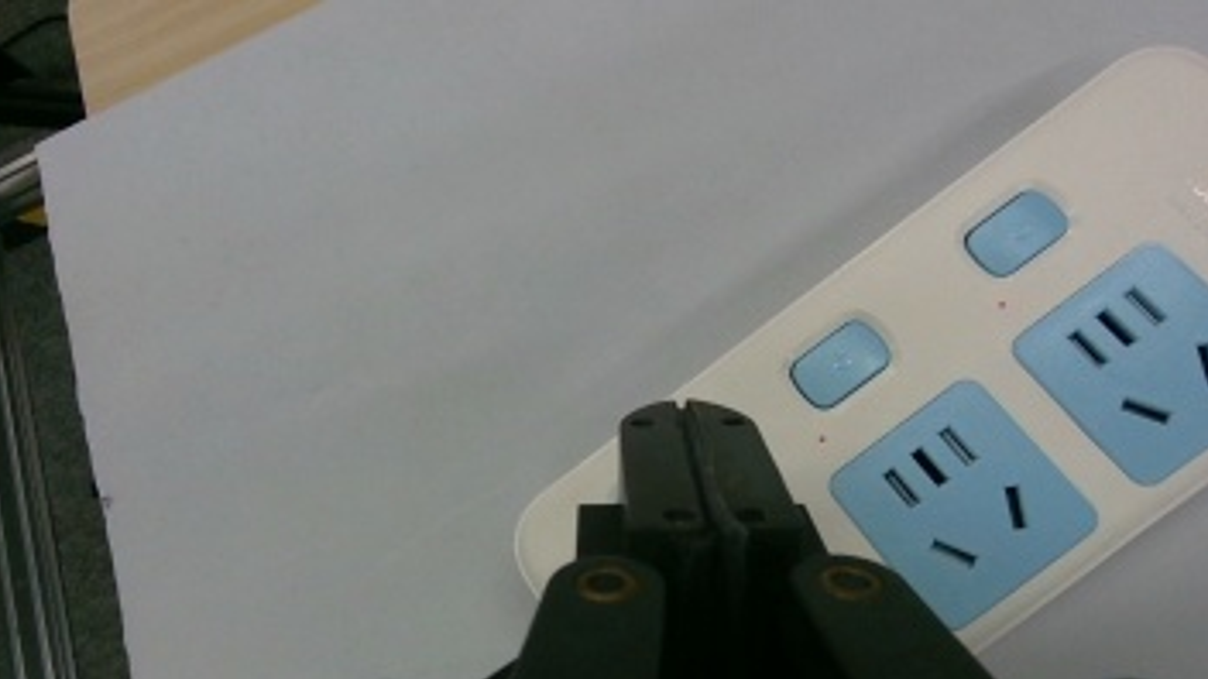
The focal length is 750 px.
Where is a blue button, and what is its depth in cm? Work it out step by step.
Position in the image: (1017, 231)
Endpoints: (980, 260), (1054, 205)
Apparent size = sqrt((1054 - 980)^2 + (260 - 205)^2) = 92 px
Physical size ≈ 1.7 cm
Distance from the camera = focal length * physical size / apparent size = 750 * 1.7 / 92 = 13.9 cm
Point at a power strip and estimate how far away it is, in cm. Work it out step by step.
Position in the image: (1079, 334)
Endpoints: (943, 192), (1176, 505)
Apparent size = sqrt((1176 - 943)^2 + (505 - 192)^2) = 390 px
Physical size ≈ 7.0 cm
Distance from the camera = focal length * physical size / apparent size = 750 * 7.0 / 390 = 13.5 cm
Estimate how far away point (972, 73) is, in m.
0.182
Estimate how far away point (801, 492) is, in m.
0.139
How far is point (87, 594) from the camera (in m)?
1.030
